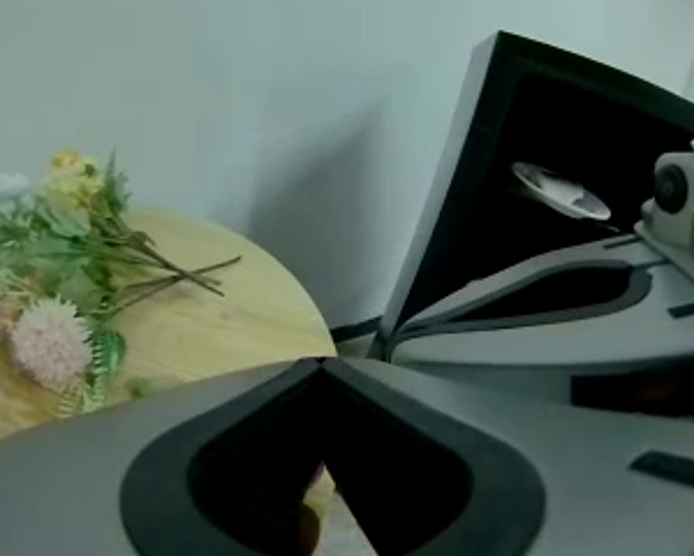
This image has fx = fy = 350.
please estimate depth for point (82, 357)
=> Depth: 0.240 meters.
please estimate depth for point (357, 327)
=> Depth: 1.261 meters.
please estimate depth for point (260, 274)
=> Depth: 0.465 meters.
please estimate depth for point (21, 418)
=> Depth: 0.227 meters.
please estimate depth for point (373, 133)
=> Depth: 0.792 meters.
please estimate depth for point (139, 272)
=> Depth: 0.379 meters.
